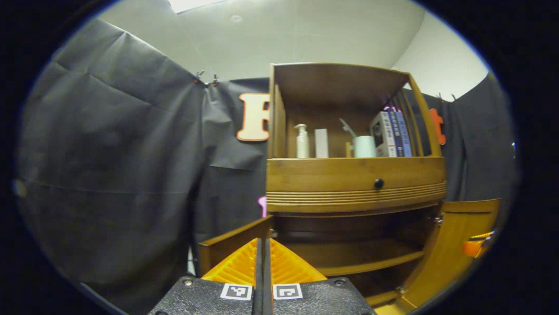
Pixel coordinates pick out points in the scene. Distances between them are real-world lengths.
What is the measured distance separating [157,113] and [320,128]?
2.357 feet

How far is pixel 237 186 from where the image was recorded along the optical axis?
2.708ft

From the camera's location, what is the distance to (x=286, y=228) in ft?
2.204

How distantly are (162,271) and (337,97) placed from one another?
3.815 feet

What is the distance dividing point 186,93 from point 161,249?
0.841 metres

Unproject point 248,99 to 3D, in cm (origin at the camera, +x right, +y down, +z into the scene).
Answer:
(-18.7, -40.7, 97.0)

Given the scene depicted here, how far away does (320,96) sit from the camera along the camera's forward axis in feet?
2.287

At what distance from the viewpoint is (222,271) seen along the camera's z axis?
76 millimetres

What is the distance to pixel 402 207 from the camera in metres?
0.317

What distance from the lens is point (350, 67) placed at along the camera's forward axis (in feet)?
1.556

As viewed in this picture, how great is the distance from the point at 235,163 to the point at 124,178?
21.88 inches

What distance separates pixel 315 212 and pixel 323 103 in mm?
613

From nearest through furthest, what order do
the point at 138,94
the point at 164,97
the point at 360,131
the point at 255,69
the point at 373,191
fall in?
the point at 373,191
the point at 138,94
the point at 164,97
the point at 360,131
the point at 255,69

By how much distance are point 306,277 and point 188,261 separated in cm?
86.3

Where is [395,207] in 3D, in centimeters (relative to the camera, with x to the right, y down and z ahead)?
(28.8, 13.3, 32.0)

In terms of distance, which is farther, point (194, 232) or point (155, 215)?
point (194, 232)

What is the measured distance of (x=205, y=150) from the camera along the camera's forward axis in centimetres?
79.7

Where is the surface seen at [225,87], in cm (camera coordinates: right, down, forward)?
(-33.1, -50.2, 93.2)

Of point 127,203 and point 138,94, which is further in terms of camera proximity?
point 138,94

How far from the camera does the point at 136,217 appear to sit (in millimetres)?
367

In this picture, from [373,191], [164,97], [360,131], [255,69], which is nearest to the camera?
[373,191]

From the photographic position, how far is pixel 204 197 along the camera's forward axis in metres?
0.727

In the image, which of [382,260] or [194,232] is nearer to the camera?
[382,260]
